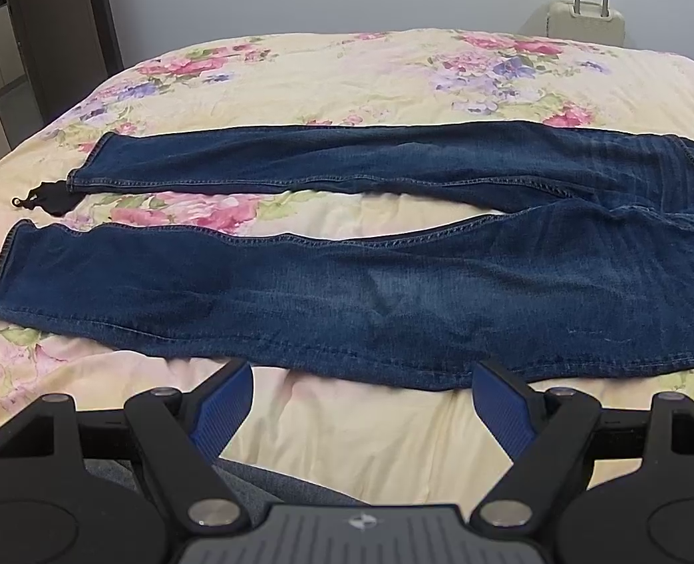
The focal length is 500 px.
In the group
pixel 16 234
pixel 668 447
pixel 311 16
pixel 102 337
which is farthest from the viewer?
pixel 311 16

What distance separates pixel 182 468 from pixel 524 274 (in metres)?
0.45

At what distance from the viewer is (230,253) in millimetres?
533

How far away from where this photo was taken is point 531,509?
6.2cm

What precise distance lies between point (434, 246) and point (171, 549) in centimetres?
48.5

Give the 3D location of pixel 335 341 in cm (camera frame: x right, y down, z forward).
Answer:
(-1.1, 5.2, 43.2)

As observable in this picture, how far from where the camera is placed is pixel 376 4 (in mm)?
2123

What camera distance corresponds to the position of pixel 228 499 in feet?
0.22

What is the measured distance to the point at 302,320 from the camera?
0.46 meters

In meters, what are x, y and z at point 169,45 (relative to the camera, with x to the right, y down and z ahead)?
(-1.002, -1.298, 2.420)

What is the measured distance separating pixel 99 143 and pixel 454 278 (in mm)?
639

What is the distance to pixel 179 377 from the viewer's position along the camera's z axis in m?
0.42

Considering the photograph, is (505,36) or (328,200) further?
(505,36)

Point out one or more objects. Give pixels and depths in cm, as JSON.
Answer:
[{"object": "small black strap", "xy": [43, 199], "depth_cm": 68.3}, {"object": "cream suitcase", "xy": [585, 13], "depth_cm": 177.6}, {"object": "floral bed cover", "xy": [359, 72], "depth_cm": 96.9}]

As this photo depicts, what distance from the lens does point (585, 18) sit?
5.770ft

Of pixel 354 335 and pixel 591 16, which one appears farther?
pixel 591 16

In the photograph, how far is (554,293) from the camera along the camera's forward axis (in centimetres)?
44.3

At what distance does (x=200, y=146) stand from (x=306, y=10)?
184.4cm
